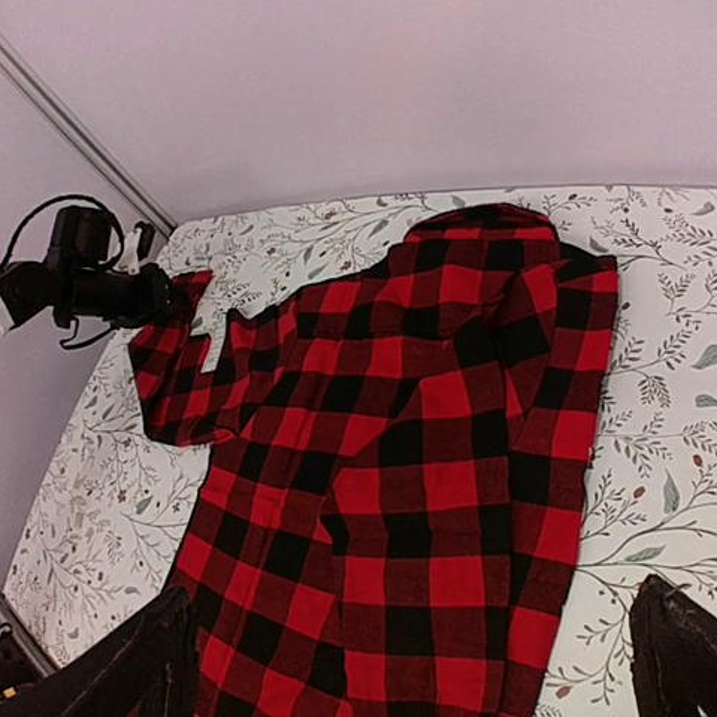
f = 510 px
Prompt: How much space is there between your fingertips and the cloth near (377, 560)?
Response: About 11.8 inches.

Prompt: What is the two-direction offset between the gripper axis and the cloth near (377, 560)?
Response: 0.9 inches left, then 8.5 inches down.

